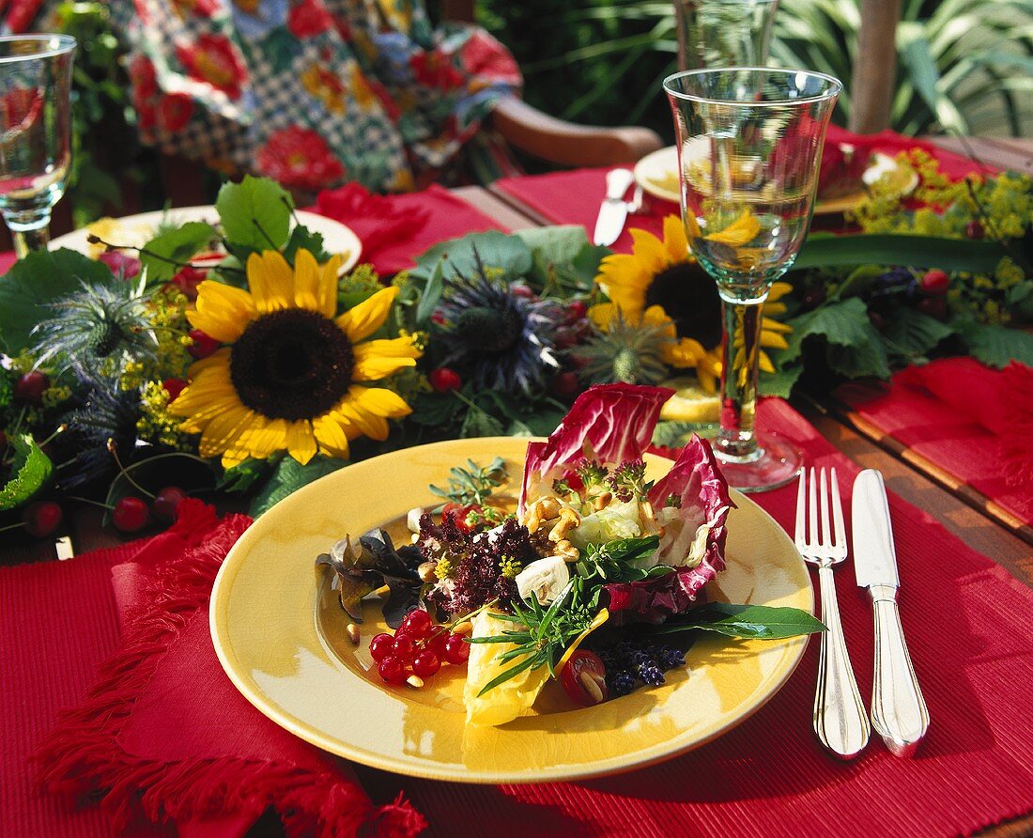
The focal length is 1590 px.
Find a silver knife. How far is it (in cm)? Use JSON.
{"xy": [888, 629], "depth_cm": 75.1}
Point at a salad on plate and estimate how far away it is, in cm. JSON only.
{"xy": [557, 566], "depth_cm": 71.2}
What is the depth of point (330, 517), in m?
0.819
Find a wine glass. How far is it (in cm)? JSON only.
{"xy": [747, 223], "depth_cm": 84.6}
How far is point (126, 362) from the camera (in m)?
0.922
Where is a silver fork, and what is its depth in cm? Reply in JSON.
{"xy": [834, 654], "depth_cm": 72.7}
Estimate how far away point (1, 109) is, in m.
1.003
